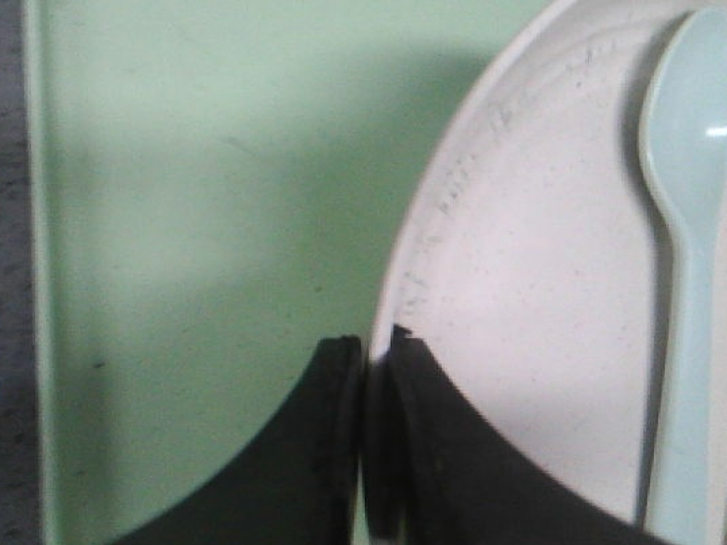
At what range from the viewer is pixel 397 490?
0.311ft

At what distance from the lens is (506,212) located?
0.485 feet

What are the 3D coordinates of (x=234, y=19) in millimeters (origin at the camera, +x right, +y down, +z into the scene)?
(-45, -87, 225)

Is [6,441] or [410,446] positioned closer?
[410,446]

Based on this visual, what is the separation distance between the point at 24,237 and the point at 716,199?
189 millimetres

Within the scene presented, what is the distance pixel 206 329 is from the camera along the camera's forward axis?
0.652 feet

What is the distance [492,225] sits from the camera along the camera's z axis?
0.15 meters

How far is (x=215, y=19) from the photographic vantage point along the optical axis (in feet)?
0.73

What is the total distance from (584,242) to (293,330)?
0.308ft

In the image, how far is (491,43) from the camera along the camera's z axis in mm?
274

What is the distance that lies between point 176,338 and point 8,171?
6.6 cm

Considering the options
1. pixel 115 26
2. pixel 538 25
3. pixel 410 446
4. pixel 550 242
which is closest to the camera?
pixel 410 446

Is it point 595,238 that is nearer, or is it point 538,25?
point 538,25

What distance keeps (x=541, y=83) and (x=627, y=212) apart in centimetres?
4.4

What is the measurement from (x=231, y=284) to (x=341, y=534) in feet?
0.45

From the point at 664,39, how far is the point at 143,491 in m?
0.18

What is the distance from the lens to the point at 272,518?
0.07 meters

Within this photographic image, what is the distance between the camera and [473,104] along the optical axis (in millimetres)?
129

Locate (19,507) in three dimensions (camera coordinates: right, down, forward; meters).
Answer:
(-0.085, 0.058, 0.171)

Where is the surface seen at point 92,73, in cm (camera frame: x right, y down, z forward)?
(-8.2, -6.0, 20.0)

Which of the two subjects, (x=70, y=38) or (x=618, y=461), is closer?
(x=618, y=461)

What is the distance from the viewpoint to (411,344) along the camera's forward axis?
0.391ft

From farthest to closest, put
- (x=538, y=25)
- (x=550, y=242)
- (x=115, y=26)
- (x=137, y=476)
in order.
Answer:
(x=115, y=26), (x=137, y=476), (x=550, y=242), (x=538, y=25)
